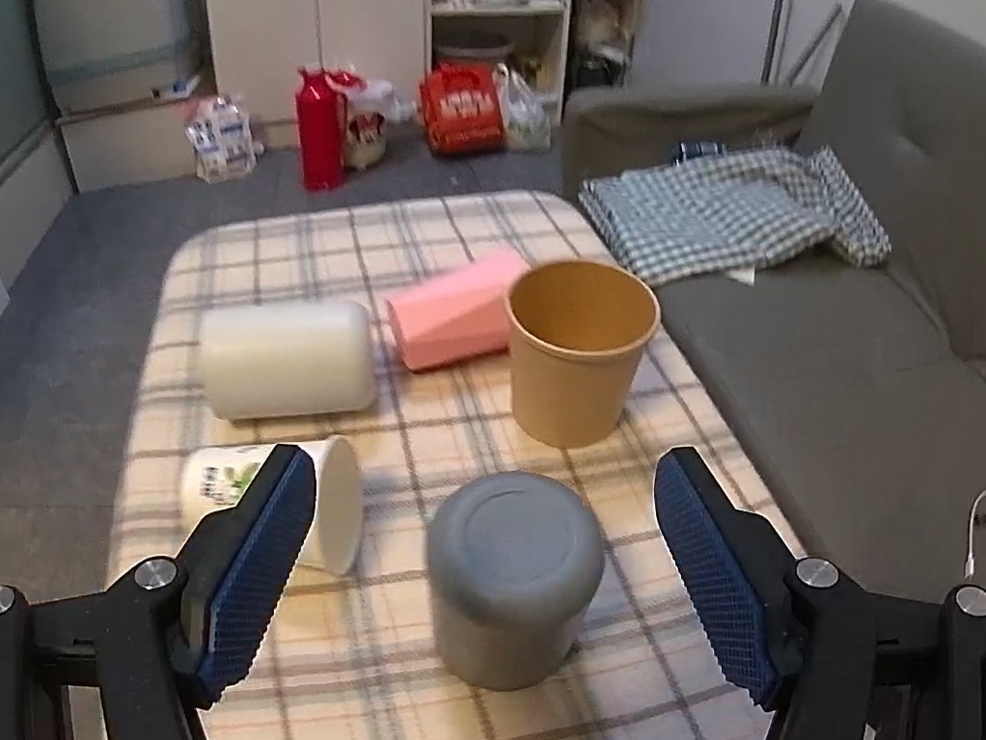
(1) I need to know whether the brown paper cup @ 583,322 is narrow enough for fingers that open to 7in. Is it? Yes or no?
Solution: yes
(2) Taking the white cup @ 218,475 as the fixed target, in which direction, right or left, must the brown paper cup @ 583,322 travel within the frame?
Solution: left
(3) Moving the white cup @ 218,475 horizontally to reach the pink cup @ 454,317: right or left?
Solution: right
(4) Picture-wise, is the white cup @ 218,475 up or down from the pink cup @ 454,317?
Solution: down
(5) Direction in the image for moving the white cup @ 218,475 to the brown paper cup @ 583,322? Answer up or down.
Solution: up
